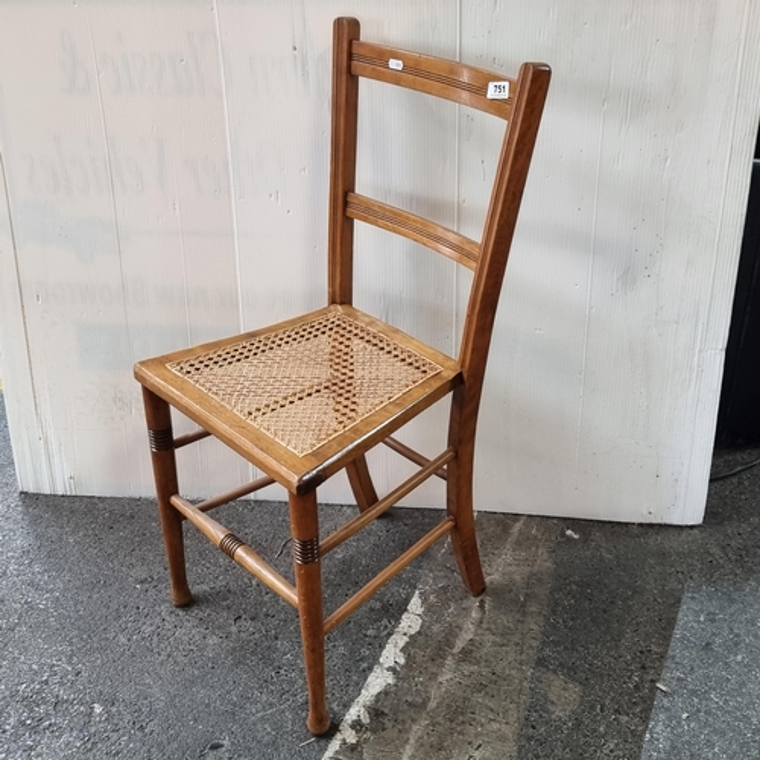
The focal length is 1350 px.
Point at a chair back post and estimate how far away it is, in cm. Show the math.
Location: (500, 231)
Opposite edges: (473, 432), (534, 64)
Apparent span = sqrt((534 - 473)**2 + (432 - 64)**2) = 373 px
Real span ~ 53.9 cm
Distance from the camera = focal length * real span / apparent span = 1350 * 53.9 / 373 = 195.1 cm
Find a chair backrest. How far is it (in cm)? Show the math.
Location: (405, 222)
Opposite edges: (408, 52), (478, 383)
Apparent span = sqrt((478 - 408)**2 + (383 - 52)**2) = 338 px
Real span ~ 50.9 cm
Distance from the camera = focal length * real span / apparent span = 1350 * 50.9 / 338 = 203.3 cm
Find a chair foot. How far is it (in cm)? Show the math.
Location: (310, 604)
Opposite edges: (304, 494), (319, 731)
Apparent span = sqrt((319 - 304)**2 + (731 - 494)**2) = 237 px
Real span ~ 34.2 cm
Distance from the camera = focal length * real span / apparent span = 1350 * 34.2 / 237 = 194.8 cm
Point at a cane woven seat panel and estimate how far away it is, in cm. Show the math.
Location: (307, 379)
Opposite edges: (180, 376), (441, 370)
Apparent span = sqrt((441 - 180)**2 + (376 - 370)**2) = 261 px
Real span ~ 40.2 cm
Distance from the camera = focal length * real span / apparent span = 1350 * 40.2 / 261 = 207.9 cm
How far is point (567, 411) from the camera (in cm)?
240.4
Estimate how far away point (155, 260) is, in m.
2.37
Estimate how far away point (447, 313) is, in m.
2.34
